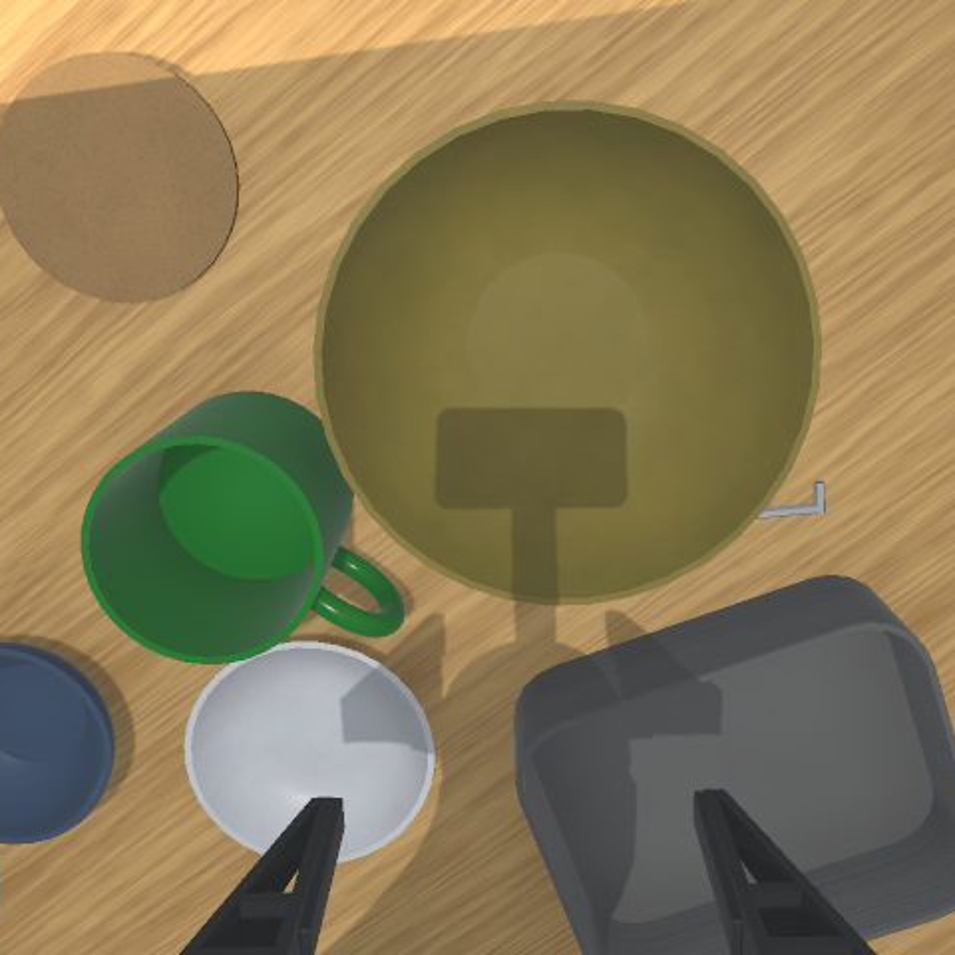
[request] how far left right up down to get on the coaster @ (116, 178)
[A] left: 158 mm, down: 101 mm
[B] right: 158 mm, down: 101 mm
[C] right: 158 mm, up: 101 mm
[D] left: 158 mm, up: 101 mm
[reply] [D] left: 158 mm, up: 101 mm
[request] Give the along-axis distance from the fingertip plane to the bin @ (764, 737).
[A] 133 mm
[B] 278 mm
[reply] [B] 278 mm
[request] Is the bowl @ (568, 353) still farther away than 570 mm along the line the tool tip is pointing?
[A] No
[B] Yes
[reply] [A] No
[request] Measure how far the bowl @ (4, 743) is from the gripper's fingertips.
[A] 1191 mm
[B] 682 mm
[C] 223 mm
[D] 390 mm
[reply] [D] 390 mm
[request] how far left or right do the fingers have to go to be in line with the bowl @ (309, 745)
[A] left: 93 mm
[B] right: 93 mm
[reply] [A] left: 93 mm
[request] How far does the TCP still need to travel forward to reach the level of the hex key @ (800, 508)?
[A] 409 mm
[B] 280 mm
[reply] [B] 280 mm
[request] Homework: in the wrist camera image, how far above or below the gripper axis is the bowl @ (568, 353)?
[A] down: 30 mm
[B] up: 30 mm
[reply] [B] up: 30 mm
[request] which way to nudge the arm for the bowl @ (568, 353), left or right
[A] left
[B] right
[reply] [B] right
